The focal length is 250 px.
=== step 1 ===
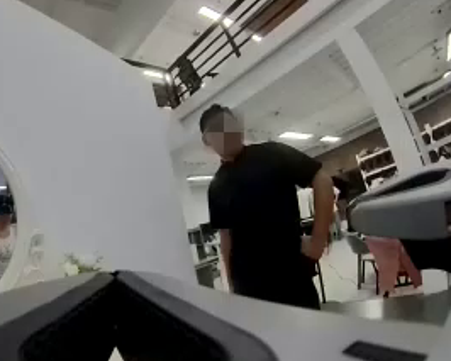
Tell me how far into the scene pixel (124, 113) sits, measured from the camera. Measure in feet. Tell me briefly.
Pixel (124, 113) lies at roughly 4.1 feet from the camera.
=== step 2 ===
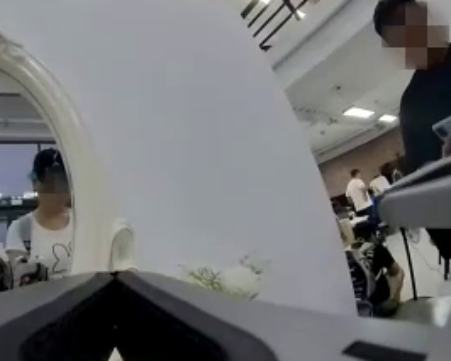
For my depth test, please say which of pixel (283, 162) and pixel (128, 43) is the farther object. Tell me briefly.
Of pixel (283, 162) and pixel (128, 43), the one farther from the camera is pixel (283, 162).
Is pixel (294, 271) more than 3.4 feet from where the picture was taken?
no
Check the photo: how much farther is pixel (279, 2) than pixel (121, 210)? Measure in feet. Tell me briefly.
Behind pixel (121, 210), at a greater camera distance, sits pixel (279, 2), by 9.0 feet.
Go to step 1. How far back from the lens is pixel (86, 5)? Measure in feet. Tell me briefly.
The depth of pixel (86, 5) is 12.2 feet.
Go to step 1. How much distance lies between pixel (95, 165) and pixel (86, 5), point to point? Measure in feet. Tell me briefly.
As the crow flies, pixel (95, 165) to pixel (86, 5) is 15.4 feet.
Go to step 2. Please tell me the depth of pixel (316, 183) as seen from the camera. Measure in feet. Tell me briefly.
The z-distance from the camera to pixel (316, 183) is 3.0 feet.
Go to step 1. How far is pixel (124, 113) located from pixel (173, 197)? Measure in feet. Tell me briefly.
The vector from pixel (124, 113) to pixel (173, 197) has a length of 1.7 feet.
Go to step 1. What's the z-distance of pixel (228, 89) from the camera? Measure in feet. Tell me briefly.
The depth of pixel (228, 89) is 11.7 feet.
